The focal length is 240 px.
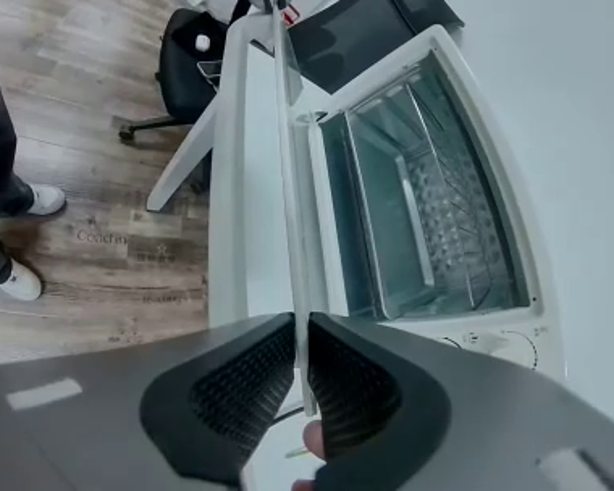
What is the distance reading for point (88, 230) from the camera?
71.6 centimetres

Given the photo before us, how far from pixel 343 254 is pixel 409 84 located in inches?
10.75

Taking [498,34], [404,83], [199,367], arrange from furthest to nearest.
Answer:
[498,34] > [404,83] > [199,367]

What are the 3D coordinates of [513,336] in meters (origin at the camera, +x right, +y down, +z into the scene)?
(0.181, 0.090, 0.180)

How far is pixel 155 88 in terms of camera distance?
922mm

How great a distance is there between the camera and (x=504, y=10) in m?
0.424

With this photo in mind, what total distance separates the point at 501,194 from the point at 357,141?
23.8 cm

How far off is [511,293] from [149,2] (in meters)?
2.057

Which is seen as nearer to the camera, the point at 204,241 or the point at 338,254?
the point at 338,254

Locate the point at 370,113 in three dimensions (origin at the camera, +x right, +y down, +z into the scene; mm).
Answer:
(109, -217, 359)

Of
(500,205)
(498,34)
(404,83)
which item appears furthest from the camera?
(498,34)

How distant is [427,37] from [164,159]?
108.3 cm

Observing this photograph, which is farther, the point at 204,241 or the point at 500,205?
the point at 204,241

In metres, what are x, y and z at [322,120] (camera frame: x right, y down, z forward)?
(0.026, -0.209, 0.372)

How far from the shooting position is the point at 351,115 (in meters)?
0.348

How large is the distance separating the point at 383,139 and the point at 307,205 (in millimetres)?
223

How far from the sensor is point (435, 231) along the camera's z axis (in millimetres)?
449

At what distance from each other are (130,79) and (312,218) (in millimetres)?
1215

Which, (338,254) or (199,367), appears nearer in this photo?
(199,367)

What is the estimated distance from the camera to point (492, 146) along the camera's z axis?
196 mm

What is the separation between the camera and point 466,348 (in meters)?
0.210

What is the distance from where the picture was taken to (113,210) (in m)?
0.791

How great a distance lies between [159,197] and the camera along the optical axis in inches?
31.42
